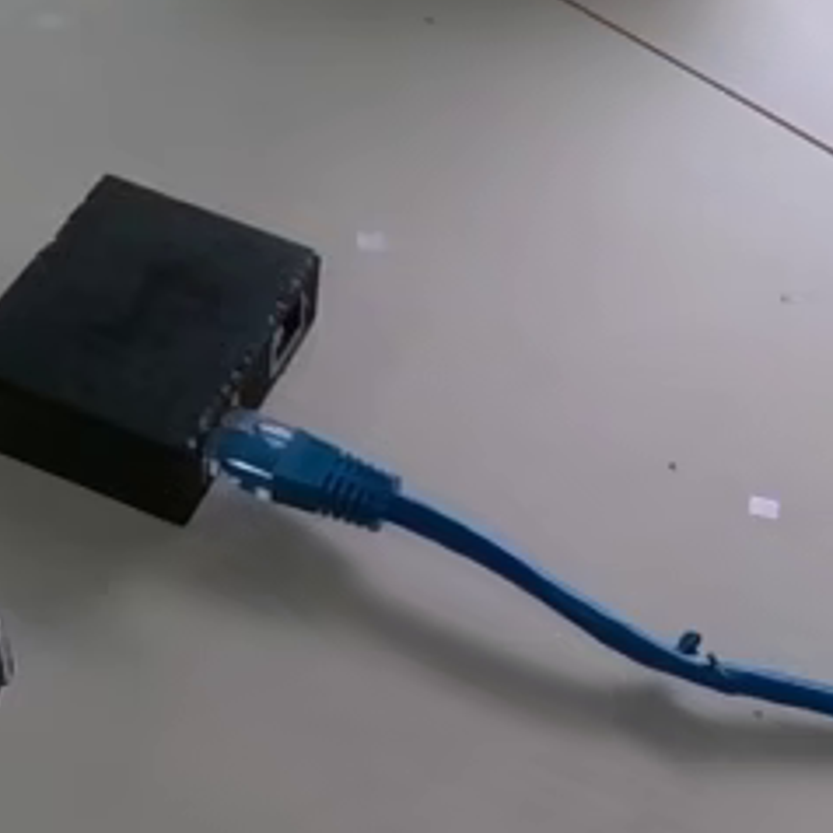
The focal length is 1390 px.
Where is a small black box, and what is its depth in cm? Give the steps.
Position in the image: (159, 316)
Endpoints: (9, 292), (265, 395)
Span in pixels = √((265 − 9)² + (395 − 292)²) = 276 px
Real span ≈ 4.8 cm
Distance = focal length × real span ÷ span in pixels = 1390 × 4.8 ÷ 276 = 24.2 cm
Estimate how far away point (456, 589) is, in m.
0.241
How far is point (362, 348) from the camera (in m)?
0.277
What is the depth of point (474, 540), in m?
0.229
